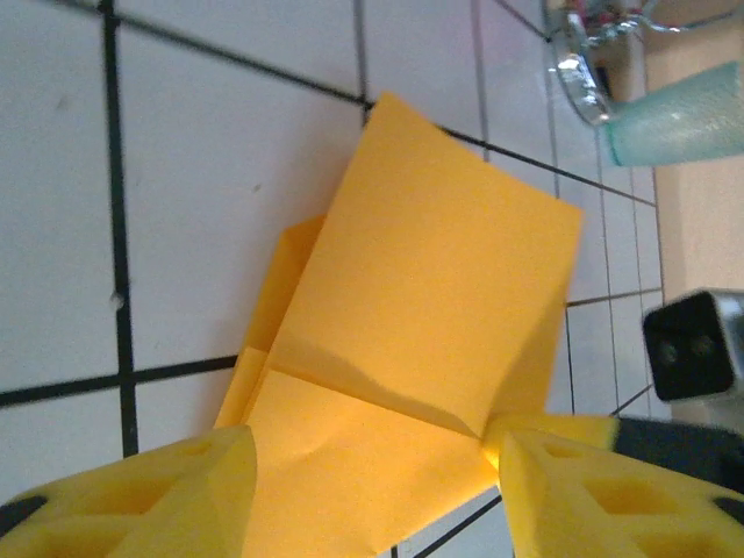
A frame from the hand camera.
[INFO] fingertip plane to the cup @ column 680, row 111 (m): 0.34
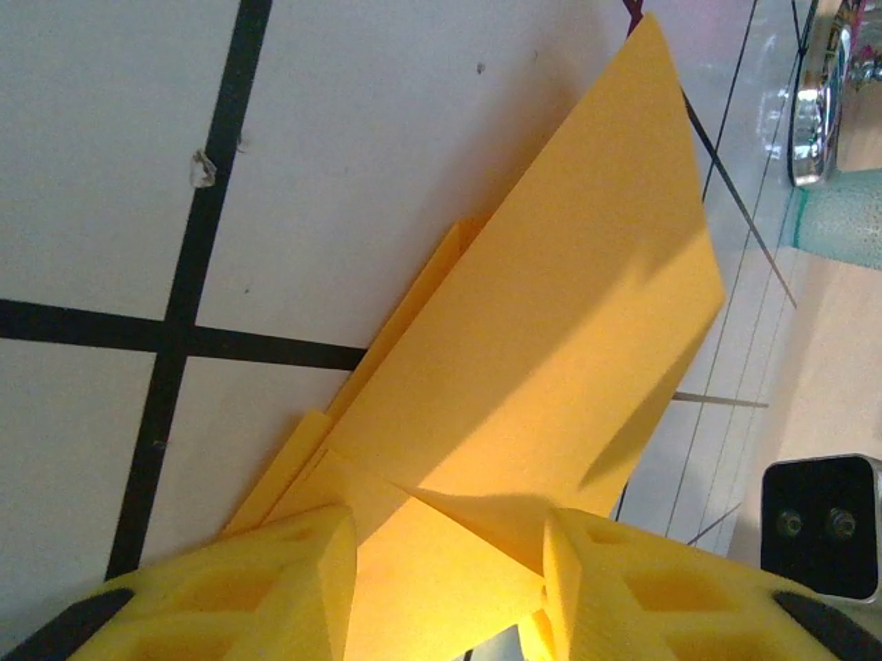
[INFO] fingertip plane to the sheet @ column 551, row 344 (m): 0.04
